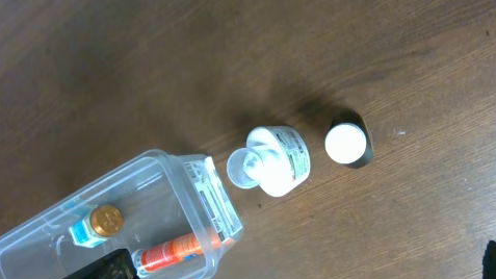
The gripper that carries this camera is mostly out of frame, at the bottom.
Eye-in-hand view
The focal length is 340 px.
Prompt: Does the white bottle appear on the right-hand side relative to the gripper?
A: No
B: Yes
Response: A

Prompt: how far ahead along the gripper direction is the white bottle
A: 117 centimetres
B: 32 centimetres
C: 61 centimetres
D: 17 centimetres
Response: D

